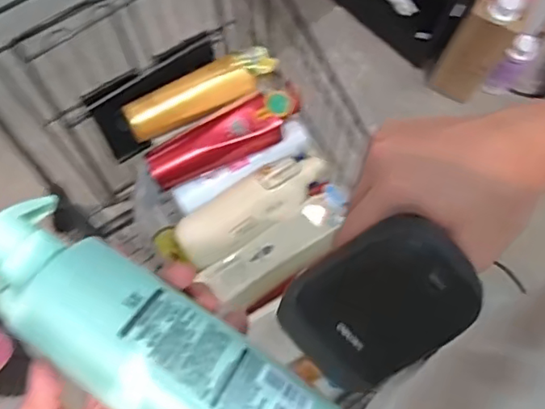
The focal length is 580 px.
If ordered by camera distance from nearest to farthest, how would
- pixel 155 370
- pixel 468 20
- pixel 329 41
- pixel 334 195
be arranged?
1. pixel 155 370
2. pixel 334 195
3. pixel 468 20
4. pixel 329 41

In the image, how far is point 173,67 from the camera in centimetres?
88.7

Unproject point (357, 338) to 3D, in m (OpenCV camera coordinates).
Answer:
(0.043, 0.067, 0.302)

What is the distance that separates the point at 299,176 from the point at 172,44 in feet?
0.929

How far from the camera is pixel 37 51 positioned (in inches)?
27.11

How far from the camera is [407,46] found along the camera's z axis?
1.610m

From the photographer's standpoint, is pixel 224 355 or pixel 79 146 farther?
pixel 79 146

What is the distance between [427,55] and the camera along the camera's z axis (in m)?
1.618

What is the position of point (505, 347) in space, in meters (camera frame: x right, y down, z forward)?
(0.141, 0.086, 0.367)

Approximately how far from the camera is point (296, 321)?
0.993 feet

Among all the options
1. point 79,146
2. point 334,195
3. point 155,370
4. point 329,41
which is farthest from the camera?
point 329,41

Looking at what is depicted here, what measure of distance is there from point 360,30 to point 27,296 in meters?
1.475

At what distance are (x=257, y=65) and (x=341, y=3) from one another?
35.38 inches

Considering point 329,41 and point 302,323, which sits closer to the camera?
point 302,323

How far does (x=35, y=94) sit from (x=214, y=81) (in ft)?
0.854

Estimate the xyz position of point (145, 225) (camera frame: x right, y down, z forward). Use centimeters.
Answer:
(-21.9, 3.5, 98.8)

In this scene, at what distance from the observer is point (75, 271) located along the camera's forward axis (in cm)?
30.5

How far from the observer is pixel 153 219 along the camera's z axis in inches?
38.72

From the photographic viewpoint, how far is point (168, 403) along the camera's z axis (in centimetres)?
29.5

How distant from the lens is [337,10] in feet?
5.337

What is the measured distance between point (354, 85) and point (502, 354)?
50.72 inches

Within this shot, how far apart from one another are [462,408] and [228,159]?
1.869ft

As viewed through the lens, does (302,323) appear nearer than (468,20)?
Yes
